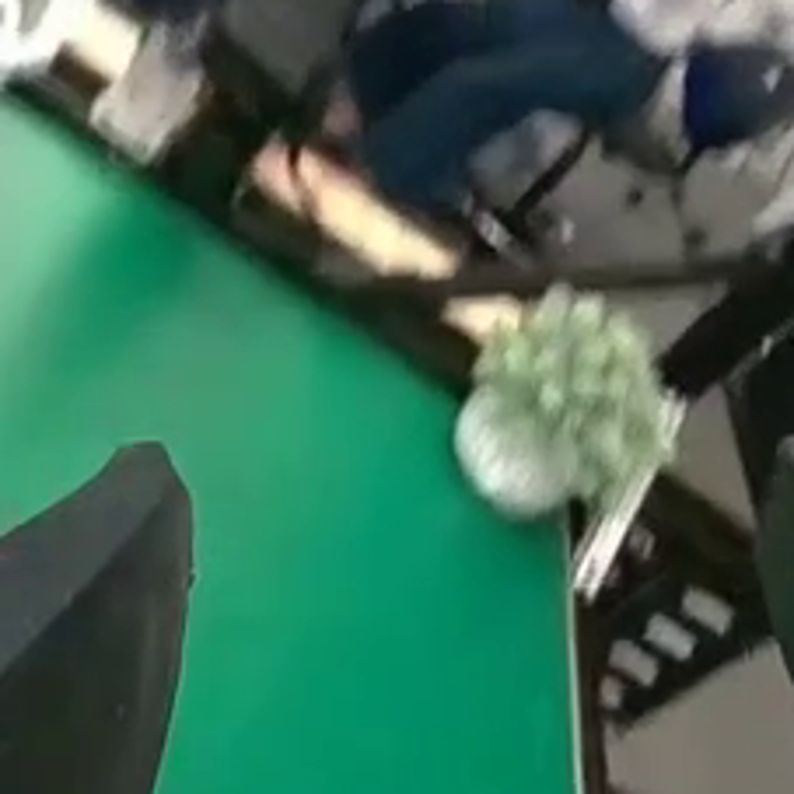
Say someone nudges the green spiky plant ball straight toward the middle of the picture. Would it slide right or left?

left

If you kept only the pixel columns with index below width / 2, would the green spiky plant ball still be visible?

no

